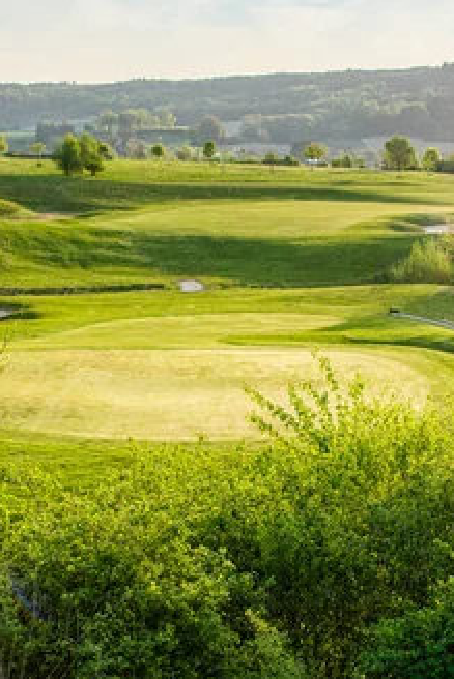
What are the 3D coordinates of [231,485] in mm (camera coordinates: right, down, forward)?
(61, 2203, 14698)

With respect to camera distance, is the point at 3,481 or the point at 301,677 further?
the point at 3,481

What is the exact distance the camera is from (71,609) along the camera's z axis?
12035mm

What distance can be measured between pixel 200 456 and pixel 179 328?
23.9 metres

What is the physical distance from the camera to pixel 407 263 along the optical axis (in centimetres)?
7115

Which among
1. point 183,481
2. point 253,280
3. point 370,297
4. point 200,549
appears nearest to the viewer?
point 200,549

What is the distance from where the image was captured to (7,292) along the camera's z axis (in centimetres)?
6720

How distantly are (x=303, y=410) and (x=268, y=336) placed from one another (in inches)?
885

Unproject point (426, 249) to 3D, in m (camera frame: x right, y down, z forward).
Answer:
(14.45, -6.50, 71.91)

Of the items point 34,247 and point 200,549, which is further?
point 34,247

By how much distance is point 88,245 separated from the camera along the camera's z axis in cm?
7972

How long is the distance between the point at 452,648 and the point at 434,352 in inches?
917

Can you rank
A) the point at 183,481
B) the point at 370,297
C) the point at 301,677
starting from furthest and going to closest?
1. the point at 370,297
2. the point at 183,481
3. the point at 301,677

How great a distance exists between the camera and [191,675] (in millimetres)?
10941

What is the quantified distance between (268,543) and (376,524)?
4.93 ft

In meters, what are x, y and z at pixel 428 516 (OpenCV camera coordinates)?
(2.70, 2.38, 13.03)

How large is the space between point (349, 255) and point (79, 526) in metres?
67.0

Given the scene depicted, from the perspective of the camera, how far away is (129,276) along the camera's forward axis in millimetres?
73963

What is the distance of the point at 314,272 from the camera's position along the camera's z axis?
2978 inches

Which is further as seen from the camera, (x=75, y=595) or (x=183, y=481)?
(x=183, y=481)

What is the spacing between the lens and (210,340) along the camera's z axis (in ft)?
122

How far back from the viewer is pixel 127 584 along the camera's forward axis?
12056 mm

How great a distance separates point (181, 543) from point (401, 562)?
2936mm
